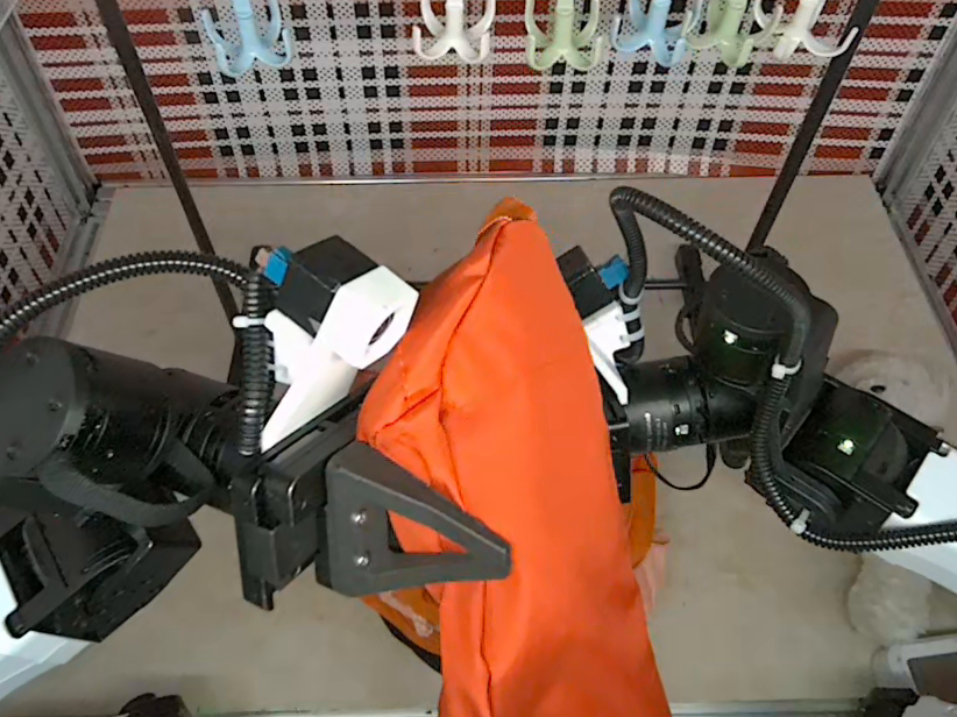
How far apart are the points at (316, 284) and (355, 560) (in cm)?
11.9
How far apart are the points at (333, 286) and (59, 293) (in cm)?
11.7
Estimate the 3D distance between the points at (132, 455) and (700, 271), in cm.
88.5
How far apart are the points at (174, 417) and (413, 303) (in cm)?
12.4
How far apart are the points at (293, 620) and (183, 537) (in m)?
0.478
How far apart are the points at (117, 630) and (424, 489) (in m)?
0.210
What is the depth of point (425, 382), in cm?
34.5
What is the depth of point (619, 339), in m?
0.517
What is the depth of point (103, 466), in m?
0.353
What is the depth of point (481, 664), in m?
0.337
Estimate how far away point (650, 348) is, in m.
0.531
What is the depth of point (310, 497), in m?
0.341
